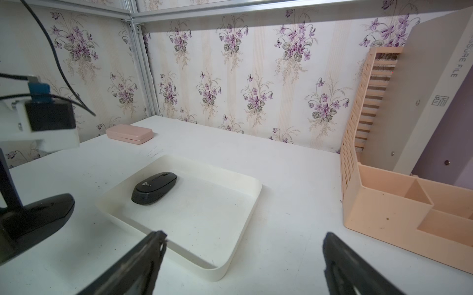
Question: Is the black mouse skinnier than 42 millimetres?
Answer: no

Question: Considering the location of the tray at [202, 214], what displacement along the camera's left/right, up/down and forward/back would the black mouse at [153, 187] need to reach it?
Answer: right: 109 millimetres / down: 42 millimetres / back: 26 millimetres

